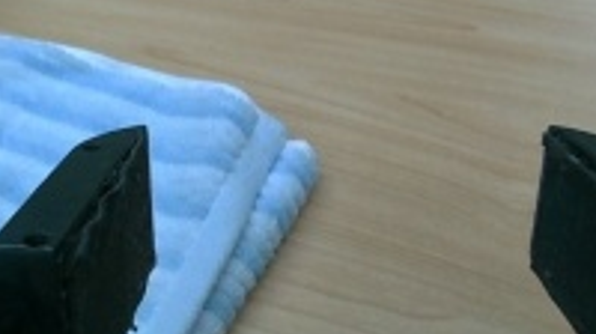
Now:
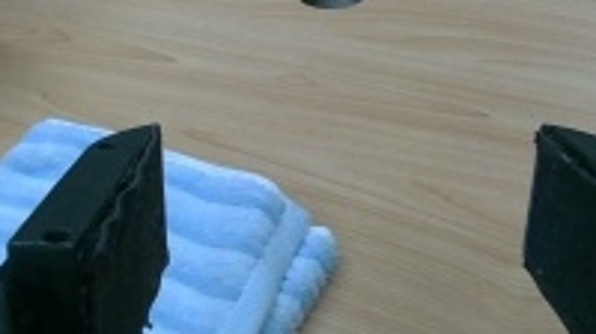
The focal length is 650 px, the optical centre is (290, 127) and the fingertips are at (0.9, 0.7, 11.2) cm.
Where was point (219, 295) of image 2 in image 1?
[183, 214]
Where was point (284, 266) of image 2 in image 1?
[258, 182]
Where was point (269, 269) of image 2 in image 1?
[241, 184]
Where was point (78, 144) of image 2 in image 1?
[21, 58]
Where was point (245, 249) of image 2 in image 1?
[213, 162]
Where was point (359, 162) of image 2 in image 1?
[338, 77]
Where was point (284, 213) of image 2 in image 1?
[257, 124]
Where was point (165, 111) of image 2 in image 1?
[121, 28]
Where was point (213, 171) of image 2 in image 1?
[174, 82]
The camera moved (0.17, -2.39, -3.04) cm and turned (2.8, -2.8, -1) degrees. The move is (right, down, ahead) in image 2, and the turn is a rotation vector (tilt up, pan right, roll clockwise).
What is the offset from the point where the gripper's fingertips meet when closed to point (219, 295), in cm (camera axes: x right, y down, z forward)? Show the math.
In image 1: (183, 214)
Lens distortion: small
With the camera's turn undone = (183, 214) rotated by (-2.8, 2.8, 1) degrees = (213, 244)
Disparity in y = 244 - 295 = -51 px
Pixels from centre = 244 - 127 = 117 px
Depth = (focal length * move down - pixels from centre * move ahead) / disparity = (650 * (-2.39) - 117 * (-3.04)) / (-51) = (-1553.5 - (-355.68)) / (-51) = -1197.82 / (-51) = 23.5 cm
Right of the camera = (x - centre x) * depth / focal length = (219 - 290) * 23.5 / 650 = -2.6 cm
Down from the camera = (y - centre y) * depth / focal length = (295 - 127) * 23.5 / 650 = 6.1 cm
Offset = (right, down, depth) - fingertips = (-2.6, 6.1, 23.5) - (0.9, 0.7, 11.2) = (-3.5, 5.4, 12.3) cm
Between the fingers? no
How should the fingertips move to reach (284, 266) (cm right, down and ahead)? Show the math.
In image 1: (258, 182)
Lens distortion: small
With the camera's turn undone = (258, 182) rotated by (-2.8, 2.8, 1) degrees = (288, 214)
Disparity in y = 214 - 266 = -52 px
Pixels from centre = 214 - 127 = 87 px
Depth = (focal length * move down - pixels from centre * move ahead) / disparity = (650 * (-2.39) - 87 * (-3.04)) / (-52) = (-1553.5 - (-264.48)) / (-52) = -1289.02 / (-52) = 24.8 cm
Right of the camera = (x - centre x) * depth / focal length = (284 - 290) * 24.8 / 650 = -0.2 cm
Down from the camera = (y - centre y) * depth / focal length = (266 - 127) * 24.8 / 650 = 5.3 cm
Offset = (right, down, depth) - fingertips = (-0.2, 5.3, 24.8) - (0.9, 0.7, 11.2) = (-1.1, 4.6, 13.6) cm
Between the fingers? no
